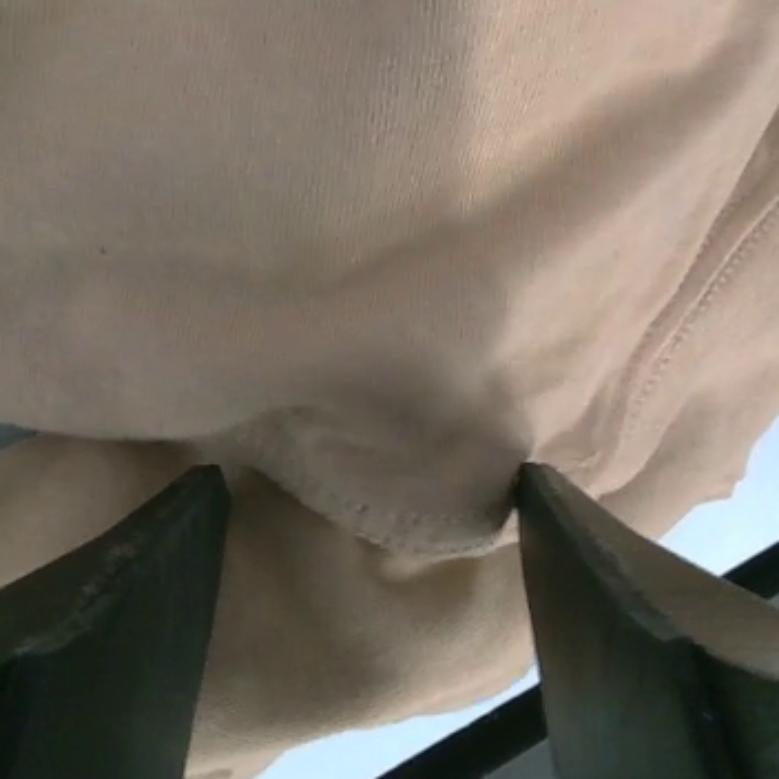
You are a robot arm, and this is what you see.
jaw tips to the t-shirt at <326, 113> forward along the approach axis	1.1 centimetres
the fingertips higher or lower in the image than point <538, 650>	higher
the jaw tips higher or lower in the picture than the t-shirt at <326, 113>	lower
